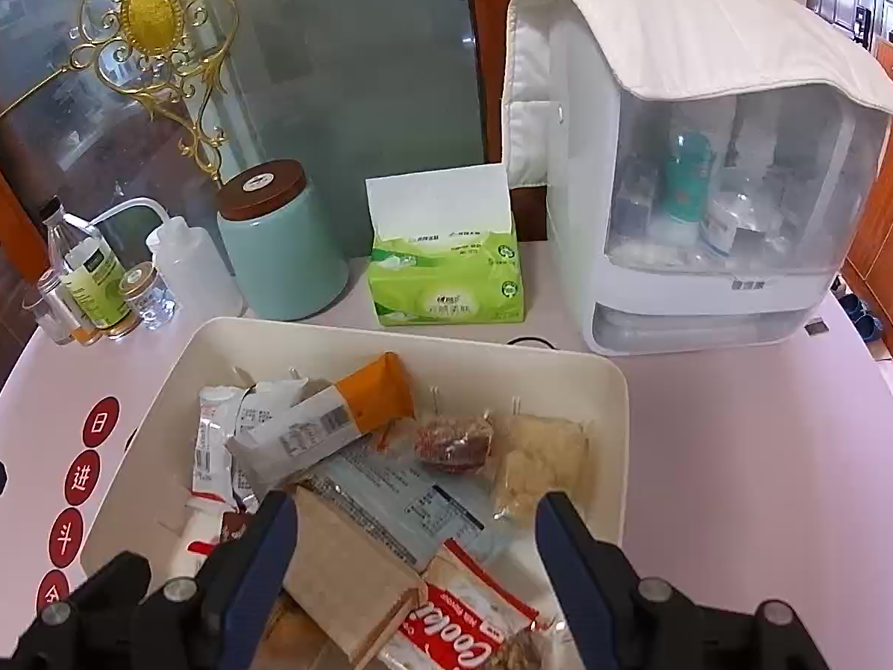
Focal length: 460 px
breadth of the green packet @ column 445, row 261: 13 cm.
depth reading for the green packet @ column 445, row 261: 37 cm.
camera depth of the teal jar @ column 283, row 250: 38 cm.
